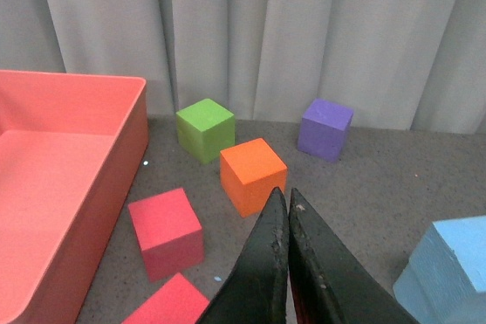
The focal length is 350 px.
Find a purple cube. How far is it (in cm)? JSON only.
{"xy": [325, 123], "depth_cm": 49.3}
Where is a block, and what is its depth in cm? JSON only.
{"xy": [166, 224], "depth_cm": 34.1}
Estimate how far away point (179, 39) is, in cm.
50.8
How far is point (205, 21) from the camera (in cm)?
49.4
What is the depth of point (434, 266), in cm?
28.4
